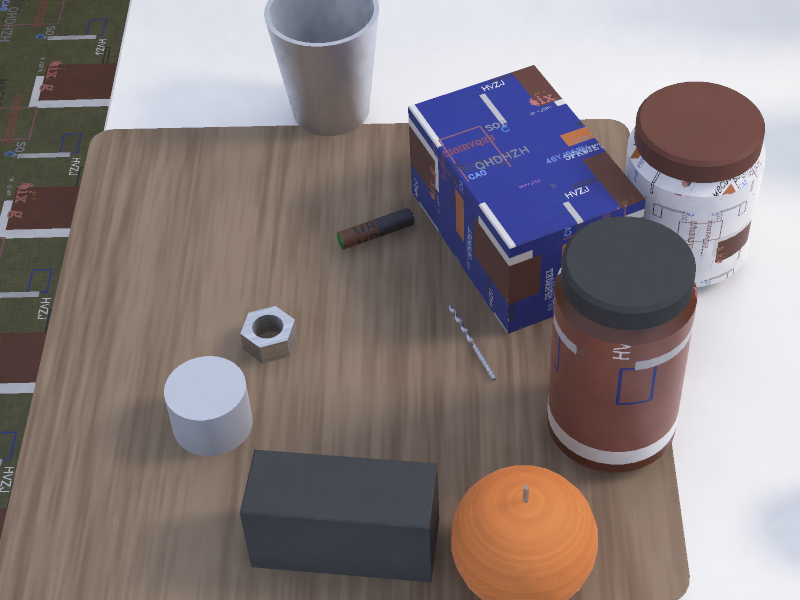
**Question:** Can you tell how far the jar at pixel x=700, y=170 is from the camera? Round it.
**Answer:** 74 cm

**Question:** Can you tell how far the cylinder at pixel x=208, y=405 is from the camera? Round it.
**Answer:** 73 cm

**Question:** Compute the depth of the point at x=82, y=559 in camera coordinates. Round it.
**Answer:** 71 cm

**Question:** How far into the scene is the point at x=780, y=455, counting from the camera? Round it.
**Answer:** 73 cm

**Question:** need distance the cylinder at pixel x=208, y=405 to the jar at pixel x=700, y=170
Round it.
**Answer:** 27 cm

